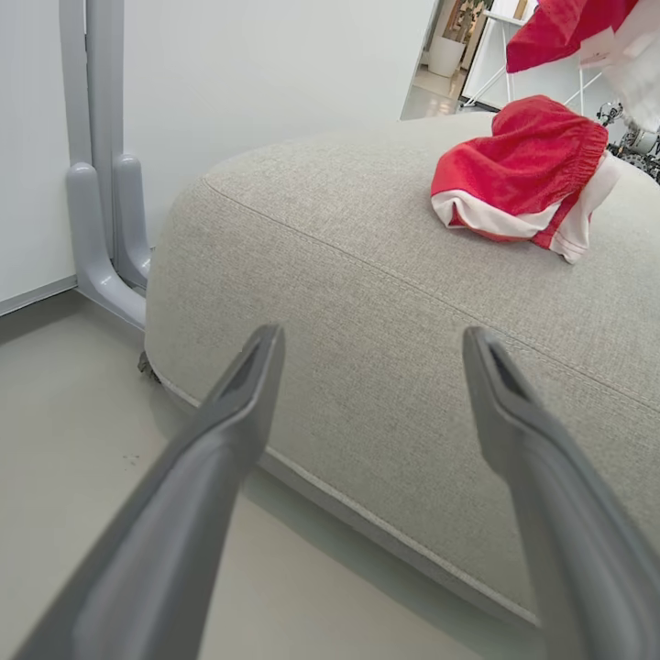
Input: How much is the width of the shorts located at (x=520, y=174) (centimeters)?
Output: ~12.4cm
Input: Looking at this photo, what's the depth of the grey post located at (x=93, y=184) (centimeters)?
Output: ~57.2cm
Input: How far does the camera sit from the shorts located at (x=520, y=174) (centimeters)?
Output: ~34.8cm
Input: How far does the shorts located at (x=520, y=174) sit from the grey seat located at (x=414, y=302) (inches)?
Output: ~5.2in
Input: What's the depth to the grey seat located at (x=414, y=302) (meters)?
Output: ~0.332m
